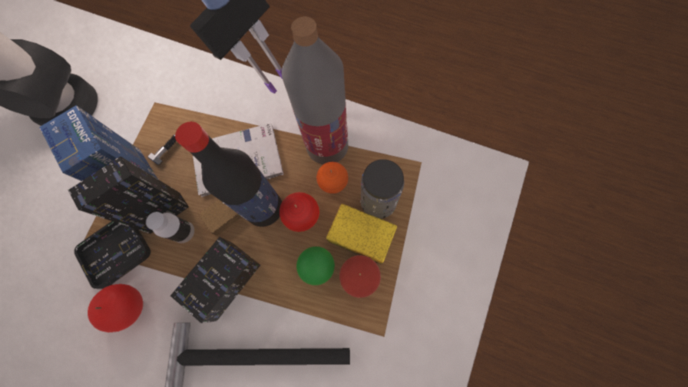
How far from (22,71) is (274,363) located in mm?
697

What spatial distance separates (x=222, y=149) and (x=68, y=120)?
1.039 feet

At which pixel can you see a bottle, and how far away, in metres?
(231,176), 0.436 metres

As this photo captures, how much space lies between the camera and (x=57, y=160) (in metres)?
0.509

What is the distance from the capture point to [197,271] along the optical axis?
21.59 inches

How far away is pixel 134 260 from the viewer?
0.607 metres

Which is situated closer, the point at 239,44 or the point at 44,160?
the point at 239,44

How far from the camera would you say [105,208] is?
50.6 cm

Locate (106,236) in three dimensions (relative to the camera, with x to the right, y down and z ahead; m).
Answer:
(-0.463, 0.083, 0.639)

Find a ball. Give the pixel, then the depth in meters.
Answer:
(315,266), 0.541 meters

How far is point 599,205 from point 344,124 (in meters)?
1.422

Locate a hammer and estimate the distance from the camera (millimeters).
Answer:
[242, 356], 541 millimeters

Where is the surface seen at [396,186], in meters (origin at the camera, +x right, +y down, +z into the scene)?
(0.082, -0.011, 0.509)

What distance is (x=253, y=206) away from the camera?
0.519 metres

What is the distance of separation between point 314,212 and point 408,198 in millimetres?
189

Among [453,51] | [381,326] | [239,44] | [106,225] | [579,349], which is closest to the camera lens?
[239,44]

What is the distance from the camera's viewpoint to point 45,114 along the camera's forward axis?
66.9 cm

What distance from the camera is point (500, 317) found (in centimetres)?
130.9

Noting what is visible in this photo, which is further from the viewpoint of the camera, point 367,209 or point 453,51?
point 453,51

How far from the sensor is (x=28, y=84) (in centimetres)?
61.2
